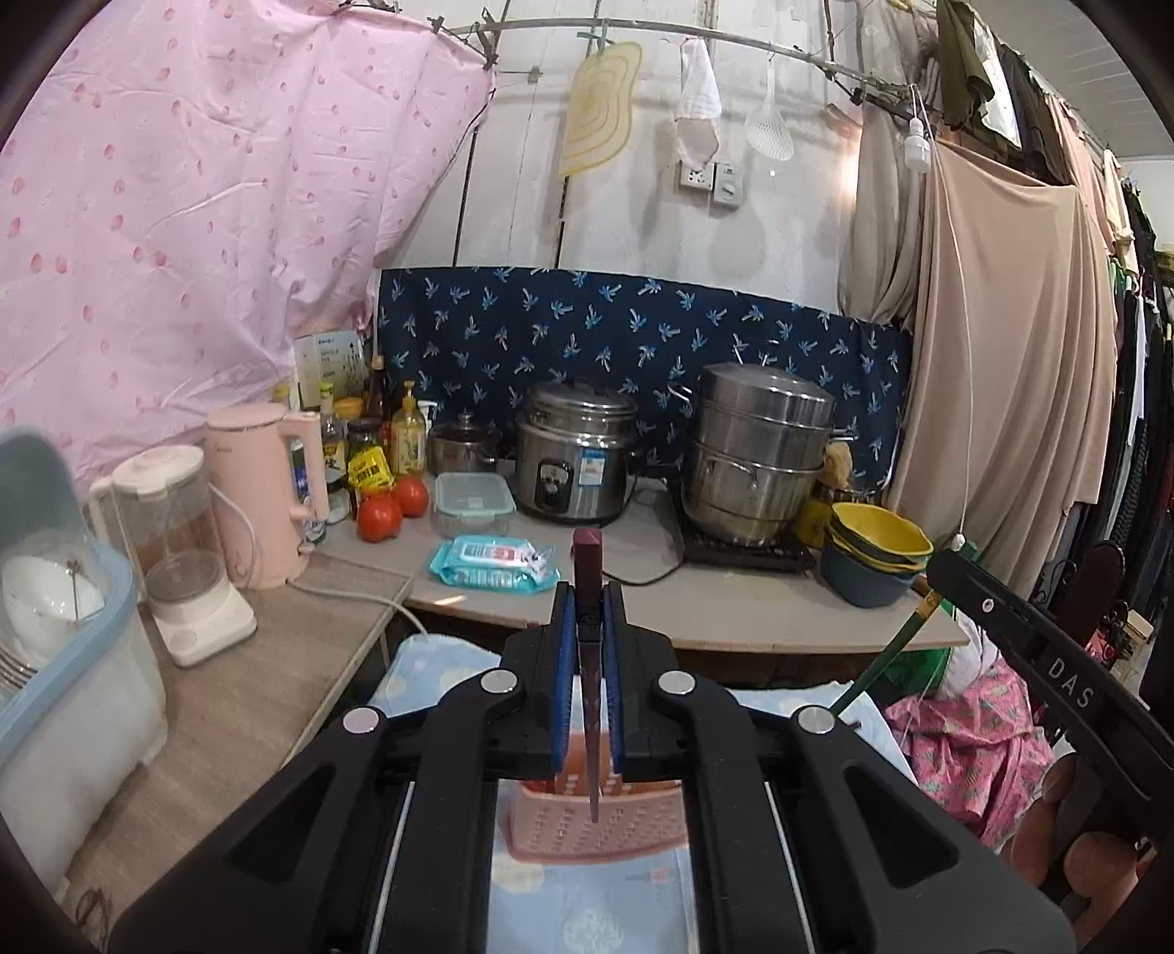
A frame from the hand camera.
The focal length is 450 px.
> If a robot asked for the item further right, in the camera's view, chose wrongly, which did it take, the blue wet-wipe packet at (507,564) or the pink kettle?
the pink kettle
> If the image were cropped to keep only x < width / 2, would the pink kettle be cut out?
no
